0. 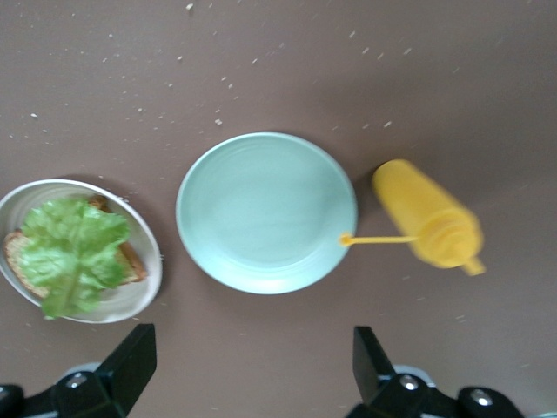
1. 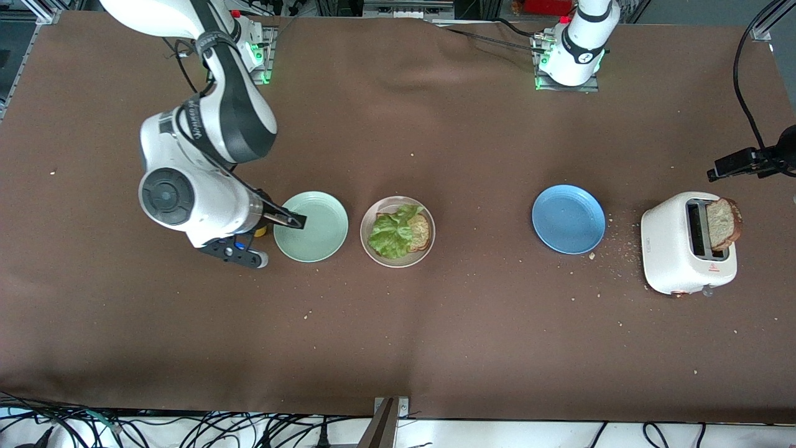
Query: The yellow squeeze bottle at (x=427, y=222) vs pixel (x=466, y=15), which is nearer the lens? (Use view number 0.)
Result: The yellow squeeze bottle at (x=427, y=222).
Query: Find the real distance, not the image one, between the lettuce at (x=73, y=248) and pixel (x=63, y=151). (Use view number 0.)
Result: 10.9 cm.
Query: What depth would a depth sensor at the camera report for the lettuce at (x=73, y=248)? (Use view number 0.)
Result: 37.1 cm.
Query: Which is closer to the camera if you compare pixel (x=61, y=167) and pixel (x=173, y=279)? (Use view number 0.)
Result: Pixel (x=61, y=167).
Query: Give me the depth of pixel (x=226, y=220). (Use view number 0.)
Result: 40.0 cm.
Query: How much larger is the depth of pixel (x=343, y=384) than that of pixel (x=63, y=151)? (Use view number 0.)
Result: 15.1 cm.
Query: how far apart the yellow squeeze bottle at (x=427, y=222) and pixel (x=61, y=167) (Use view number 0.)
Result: 38.6 cm.
